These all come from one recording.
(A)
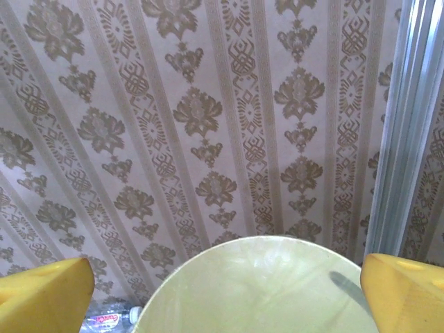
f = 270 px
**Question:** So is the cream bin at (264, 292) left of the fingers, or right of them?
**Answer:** Right.

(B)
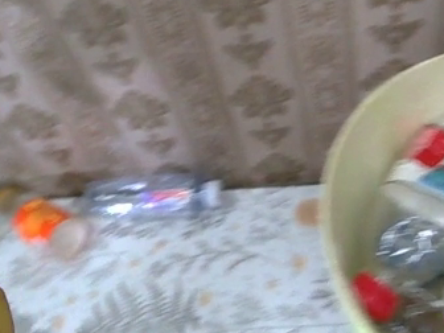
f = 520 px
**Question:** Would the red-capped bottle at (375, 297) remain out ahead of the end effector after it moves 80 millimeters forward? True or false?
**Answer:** True.

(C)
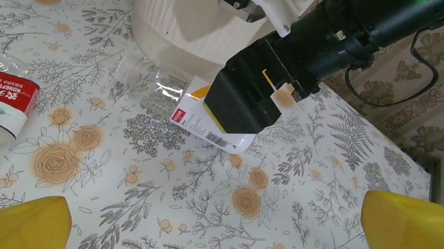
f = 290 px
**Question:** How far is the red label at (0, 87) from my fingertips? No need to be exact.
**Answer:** Approx. 284 millimeters.

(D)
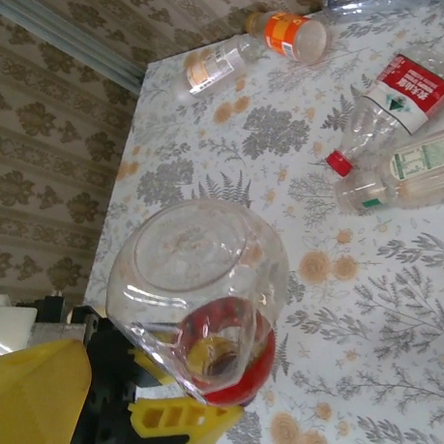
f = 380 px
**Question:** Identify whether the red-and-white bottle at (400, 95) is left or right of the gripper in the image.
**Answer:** Right.

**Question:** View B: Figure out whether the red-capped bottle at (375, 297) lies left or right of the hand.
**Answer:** Right.

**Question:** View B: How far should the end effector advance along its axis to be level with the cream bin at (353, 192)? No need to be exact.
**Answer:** Approx. 241 millimeters.

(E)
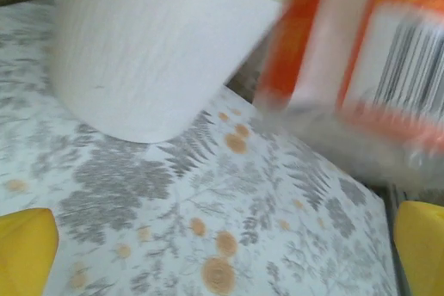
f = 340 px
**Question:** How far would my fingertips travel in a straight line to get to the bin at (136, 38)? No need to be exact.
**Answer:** Approx. 259 millimeters.

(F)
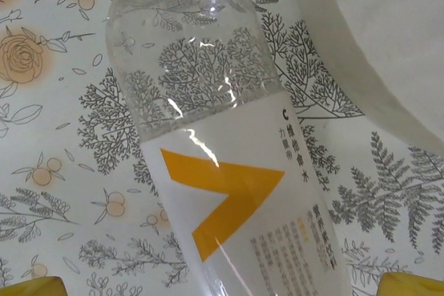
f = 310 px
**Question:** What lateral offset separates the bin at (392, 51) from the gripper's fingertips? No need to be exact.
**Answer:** Right 87 millimeters.

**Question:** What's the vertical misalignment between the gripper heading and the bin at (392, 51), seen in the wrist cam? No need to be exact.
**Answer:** Up 60 millimeters.

